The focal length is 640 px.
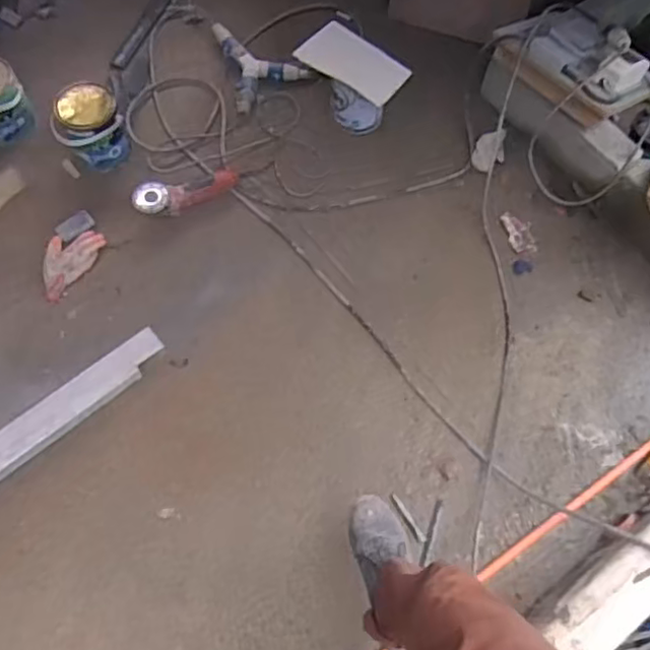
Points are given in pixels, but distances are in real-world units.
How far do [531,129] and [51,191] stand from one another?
4.714ft

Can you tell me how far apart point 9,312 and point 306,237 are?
814 millimetres

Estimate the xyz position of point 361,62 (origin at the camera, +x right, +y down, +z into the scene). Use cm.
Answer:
(9.9, -72.0, 176.9)

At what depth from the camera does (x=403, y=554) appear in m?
1.26

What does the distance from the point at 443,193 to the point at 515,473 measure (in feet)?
2.63

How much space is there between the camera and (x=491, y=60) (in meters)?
1.88

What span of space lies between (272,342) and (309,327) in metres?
0.10

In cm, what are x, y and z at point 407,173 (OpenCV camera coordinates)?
(24.1, -44.2, 187.7)

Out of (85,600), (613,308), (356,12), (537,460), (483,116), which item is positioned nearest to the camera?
(85,600)

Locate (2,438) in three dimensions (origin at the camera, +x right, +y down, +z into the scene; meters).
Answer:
(-0.768, 0.270, 1.536)

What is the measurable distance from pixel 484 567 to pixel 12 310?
1.34m

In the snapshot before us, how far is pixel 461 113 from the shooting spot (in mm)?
1913

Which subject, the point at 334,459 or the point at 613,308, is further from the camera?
the point at 613,308

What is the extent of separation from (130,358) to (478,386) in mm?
882

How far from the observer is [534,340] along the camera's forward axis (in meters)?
1.68

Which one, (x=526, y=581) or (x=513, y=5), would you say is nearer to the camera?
(x=526, y=581)

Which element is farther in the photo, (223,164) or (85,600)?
(223,164)

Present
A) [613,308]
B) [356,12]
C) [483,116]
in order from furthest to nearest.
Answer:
[356,12]
[483,116]
[613,308]

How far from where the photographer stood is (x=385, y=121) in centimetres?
191.6

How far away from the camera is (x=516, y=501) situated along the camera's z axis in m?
1.53

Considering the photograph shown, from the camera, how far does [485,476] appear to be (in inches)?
60.70

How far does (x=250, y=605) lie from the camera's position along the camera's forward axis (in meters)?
1.43

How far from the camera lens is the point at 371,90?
179.3 cm
